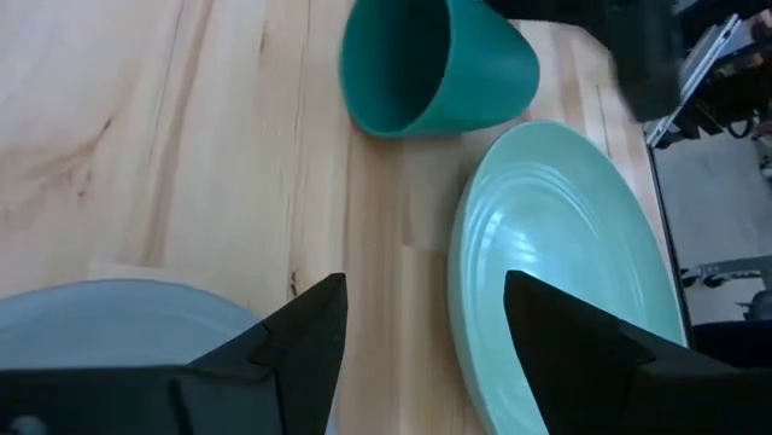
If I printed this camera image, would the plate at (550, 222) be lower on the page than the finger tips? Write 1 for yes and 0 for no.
0
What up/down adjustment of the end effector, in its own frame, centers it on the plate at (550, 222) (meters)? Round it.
down 0.04 meters
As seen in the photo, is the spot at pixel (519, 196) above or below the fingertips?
above
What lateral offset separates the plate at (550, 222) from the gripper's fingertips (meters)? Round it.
right 0.11 meters
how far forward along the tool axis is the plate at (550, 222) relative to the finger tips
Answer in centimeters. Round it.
about 17 centimeters
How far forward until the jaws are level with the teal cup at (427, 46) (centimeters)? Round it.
about 15 centimeters
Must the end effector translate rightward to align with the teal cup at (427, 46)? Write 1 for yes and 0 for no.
1
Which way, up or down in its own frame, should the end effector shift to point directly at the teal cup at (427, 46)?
up
